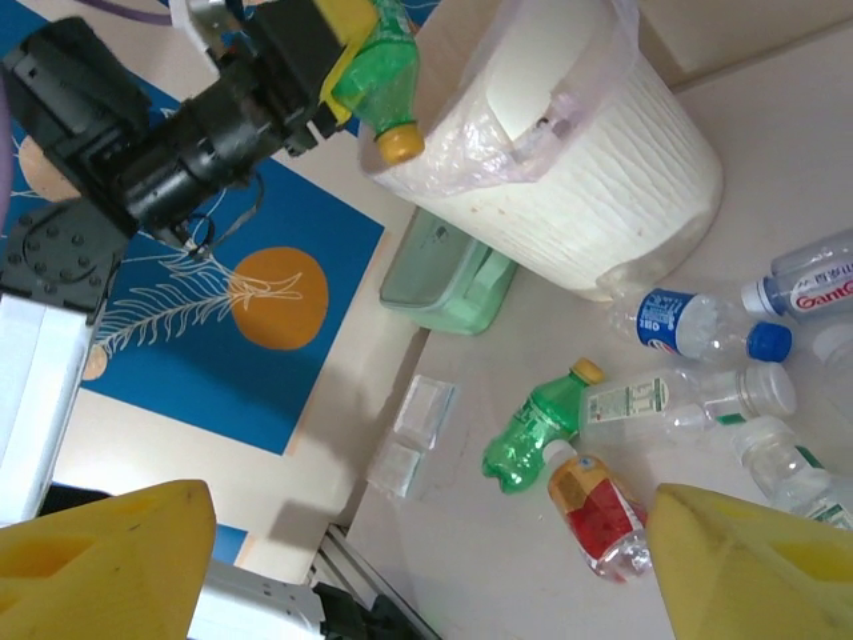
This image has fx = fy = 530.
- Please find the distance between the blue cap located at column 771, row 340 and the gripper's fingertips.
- around 40.0 cm
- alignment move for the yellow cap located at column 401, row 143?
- left 1.9 cm; up 2.1 cm
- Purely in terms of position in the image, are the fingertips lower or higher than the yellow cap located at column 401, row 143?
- lower
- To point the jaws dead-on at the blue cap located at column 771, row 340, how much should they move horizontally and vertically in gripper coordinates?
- right 26.0 cm; down 12.0 cm
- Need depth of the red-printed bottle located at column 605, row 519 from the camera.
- around 41.2 cm
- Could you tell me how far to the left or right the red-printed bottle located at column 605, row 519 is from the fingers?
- right 14.0 cm
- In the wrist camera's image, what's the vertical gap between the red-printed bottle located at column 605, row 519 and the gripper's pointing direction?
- down 25.4 cm
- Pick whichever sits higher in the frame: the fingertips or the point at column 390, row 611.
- the fingertips
